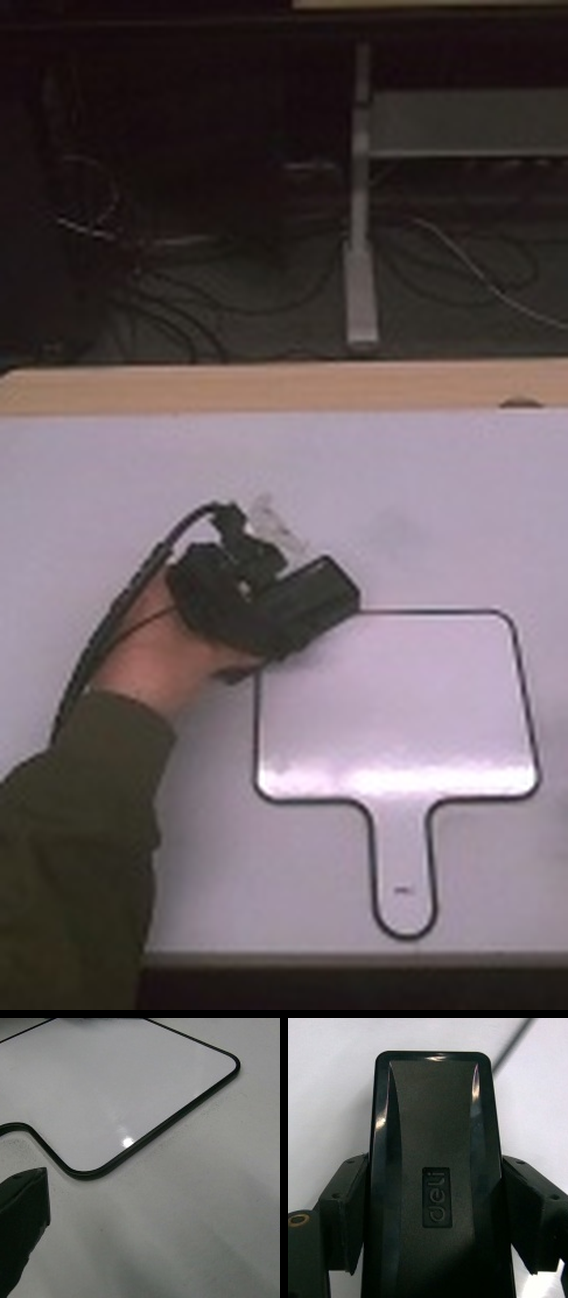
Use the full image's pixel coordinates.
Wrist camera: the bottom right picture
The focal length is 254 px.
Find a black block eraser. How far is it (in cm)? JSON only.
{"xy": [434, 1171], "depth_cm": 8.2}
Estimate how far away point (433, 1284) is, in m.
0.070
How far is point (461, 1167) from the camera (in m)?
0.082
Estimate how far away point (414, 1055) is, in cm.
9.5
